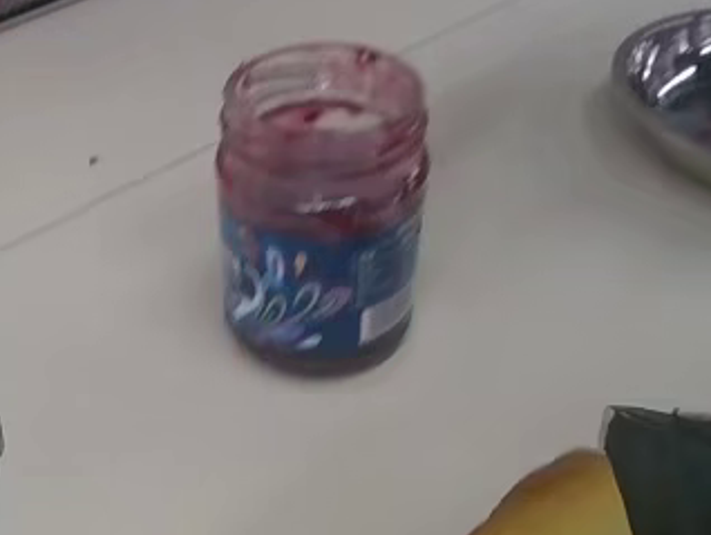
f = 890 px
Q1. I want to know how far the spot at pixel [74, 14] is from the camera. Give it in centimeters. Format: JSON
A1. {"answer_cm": 45.3}

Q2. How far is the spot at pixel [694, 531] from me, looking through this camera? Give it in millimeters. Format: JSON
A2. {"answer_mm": 86}

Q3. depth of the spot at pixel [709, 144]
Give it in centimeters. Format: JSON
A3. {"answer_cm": 35.7}

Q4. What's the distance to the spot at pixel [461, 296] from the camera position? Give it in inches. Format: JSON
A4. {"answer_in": 11.3}

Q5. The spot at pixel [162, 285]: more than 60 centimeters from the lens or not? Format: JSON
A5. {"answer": false}

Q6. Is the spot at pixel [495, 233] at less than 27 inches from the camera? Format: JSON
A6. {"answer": true}

